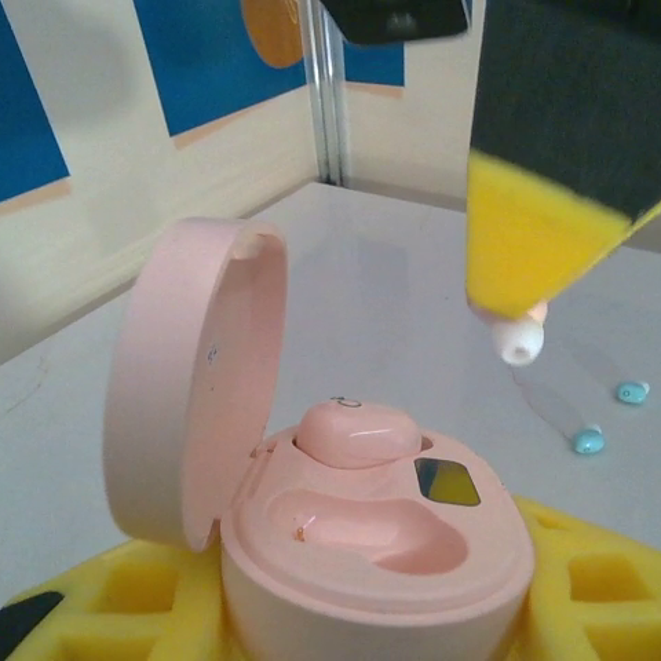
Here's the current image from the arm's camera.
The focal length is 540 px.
- Suppose you skip the seated earbud at (342, 433) except when it is nearer the camera than the lid. Do you skip the seated earbud at (342, 433)?
= yes
- If the frame were rotated by one half-turn, where would the seated earbud at (342, 433) sit relative to the lid, right or left?
= left
- Is the seated earbud at (342, 433)'s pixel column index in the image lower than the lid's?
= no
